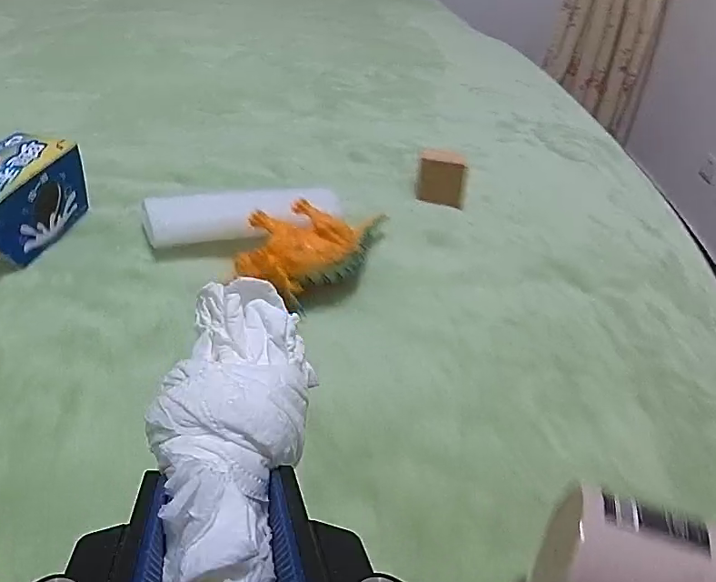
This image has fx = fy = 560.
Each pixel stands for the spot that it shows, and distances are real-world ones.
Point column 43, row 496 and point column 116, row 71 are 52 centimeters apart.
From the viewpoint of this photo, point column 412, row 549 is 19 centimeters away.
The vector from point column 283, row 429 to point column 313, row 122 has a length of 42 centimeters.
Measured in 3D, the distance from point column 1, row 208 to point column 600, row 109 is 235 centimeters.
Point column 313, row 122 has a depth from the camera of 50 centimeters.
By my estimate, point column 43, row 496 is 16 centimeters from the camera.
Relative to the camera, point column 283, row 429 sits at a depth of 11 centimeters.
